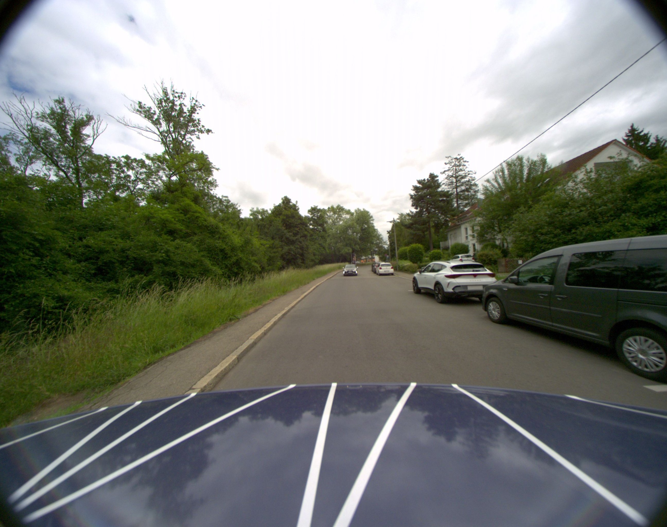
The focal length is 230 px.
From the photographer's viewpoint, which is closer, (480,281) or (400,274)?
(480,281)

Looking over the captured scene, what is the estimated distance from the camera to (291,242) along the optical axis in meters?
29.1

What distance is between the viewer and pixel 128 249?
29.8 ft

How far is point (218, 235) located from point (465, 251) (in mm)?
28926

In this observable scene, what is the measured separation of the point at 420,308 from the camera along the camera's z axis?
7.74 m

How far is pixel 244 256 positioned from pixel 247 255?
1.56m

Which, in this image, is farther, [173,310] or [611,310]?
[173,310]

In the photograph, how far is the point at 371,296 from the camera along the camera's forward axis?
10.7 meters

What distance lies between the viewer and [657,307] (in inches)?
108

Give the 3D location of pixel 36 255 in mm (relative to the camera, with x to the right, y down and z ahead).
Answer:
(-8384, -298, 6584)

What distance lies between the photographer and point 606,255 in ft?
11.0

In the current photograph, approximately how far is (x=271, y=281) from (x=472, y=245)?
33.2 metres

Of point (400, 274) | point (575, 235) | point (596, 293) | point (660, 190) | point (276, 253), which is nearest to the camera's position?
point (596, 293)

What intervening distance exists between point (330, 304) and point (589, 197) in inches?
429

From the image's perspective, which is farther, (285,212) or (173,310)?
(285,212)

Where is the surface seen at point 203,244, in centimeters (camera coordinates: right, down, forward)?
(-702, -119, 1257)

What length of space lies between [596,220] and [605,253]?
8.64 metres

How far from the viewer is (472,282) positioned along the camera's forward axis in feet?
24.3

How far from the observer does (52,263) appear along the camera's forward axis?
22.7 feet

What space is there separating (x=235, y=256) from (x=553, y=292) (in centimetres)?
1326

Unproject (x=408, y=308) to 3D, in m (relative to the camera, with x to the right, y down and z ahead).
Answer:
(2.47, 1.42, 7.87)

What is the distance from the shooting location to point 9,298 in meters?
5.74

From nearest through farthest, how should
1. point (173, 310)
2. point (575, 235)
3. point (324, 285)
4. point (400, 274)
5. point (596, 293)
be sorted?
point (596, 293) < point (173, 310) < point (575, 235) < point (324, 285) < point (400, 274)
